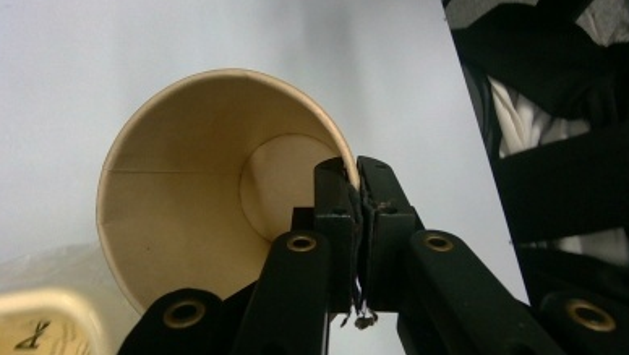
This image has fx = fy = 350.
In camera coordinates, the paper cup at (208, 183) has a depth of 17.3 cm.
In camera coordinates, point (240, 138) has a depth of 17.5 cm.
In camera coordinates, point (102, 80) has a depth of 31.8 cm.
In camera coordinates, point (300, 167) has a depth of 19.3 cm.
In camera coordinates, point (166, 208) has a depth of 14.0 cm.
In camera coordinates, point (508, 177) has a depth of 30.3 cm.
